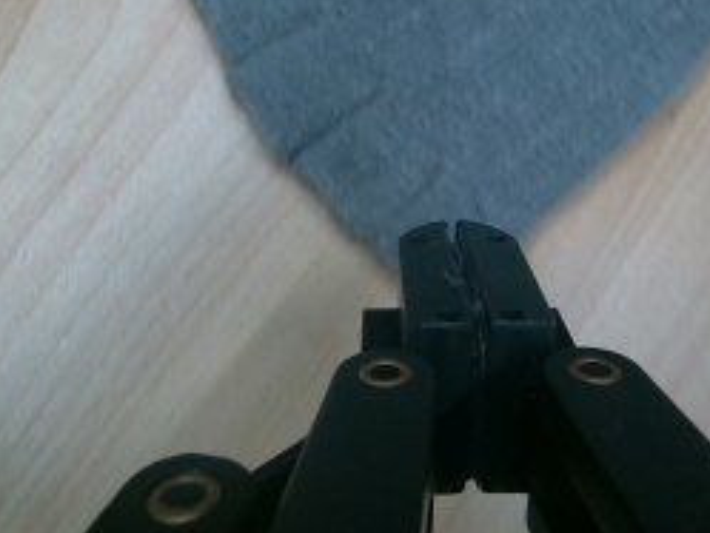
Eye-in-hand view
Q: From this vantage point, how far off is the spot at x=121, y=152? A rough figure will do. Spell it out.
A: One hundred thirty-eight millimetres
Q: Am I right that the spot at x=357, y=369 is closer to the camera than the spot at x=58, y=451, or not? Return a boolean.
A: True
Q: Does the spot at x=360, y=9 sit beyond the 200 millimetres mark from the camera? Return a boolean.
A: False
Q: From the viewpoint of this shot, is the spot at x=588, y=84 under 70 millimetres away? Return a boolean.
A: False
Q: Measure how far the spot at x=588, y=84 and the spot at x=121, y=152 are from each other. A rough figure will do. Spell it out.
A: One hundred four millimetres
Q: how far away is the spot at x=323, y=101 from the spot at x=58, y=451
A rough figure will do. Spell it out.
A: Ninety millimetres
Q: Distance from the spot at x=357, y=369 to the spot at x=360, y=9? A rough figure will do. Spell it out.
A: Ninety-seven millimetres
